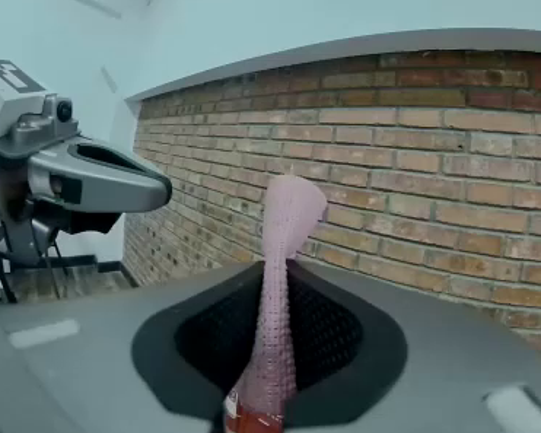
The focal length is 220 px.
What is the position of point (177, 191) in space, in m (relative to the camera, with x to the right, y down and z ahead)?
(-0.506, -0.119, 1.149)

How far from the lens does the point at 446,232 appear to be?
458mm

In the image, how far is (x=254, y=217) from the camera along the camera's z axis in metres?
0.820

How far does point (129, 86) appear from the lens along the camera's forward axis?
134.7 cm

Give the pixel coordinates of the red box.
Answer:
(254,430)

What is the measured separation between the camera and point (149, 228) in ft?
4.549

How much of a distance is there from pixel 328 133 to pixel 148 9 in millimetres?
2104

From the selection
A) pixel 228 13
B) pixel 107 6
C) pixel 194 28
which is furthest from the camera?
pixel 107 6

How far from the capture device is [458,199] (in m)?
0.432

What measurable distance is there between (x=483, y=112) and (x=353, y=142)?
1.161 ft

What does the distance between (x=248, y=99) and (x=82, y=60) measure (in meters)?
1.580

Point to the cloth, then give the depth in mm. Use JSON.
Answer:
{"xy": [282, 286], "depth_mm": 106}

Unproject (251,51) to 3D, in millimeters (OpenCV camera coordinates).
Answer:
(-69, -535, 587)

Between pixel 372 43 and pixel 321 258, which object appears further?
pixel 321 258

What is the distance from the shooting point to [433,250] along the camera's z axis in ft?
1.584

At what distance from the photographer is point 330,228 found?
2.118ft

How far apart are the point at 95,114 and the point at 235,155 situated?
1.419 m

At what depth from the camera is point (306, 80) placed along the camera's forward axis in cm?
63.2

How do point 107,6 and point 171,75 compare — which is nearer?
point 171,75
